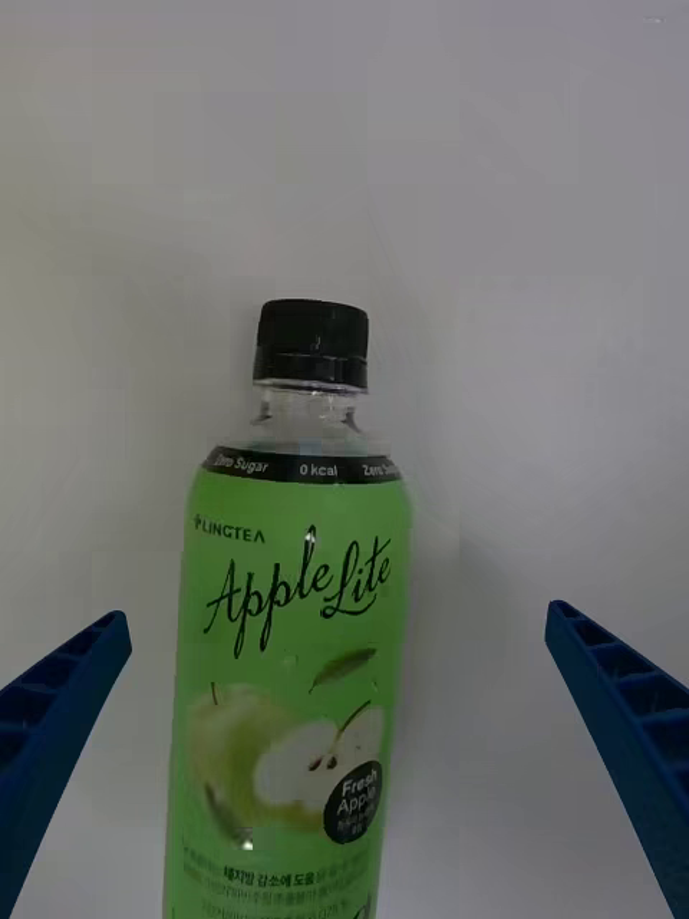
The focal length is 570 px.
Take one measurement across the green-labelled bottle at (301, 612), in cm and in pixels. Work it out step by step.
Real size ≈ 5.8 cm
Edges: (178, 605), (405, 618)
Size in pixels = √((405 − 178)² + (618 − 605)²) = 227 px
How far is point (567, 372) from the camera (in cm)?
17.9
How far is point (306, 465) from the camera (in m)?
0.129
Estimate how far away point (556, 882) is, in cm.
19.9
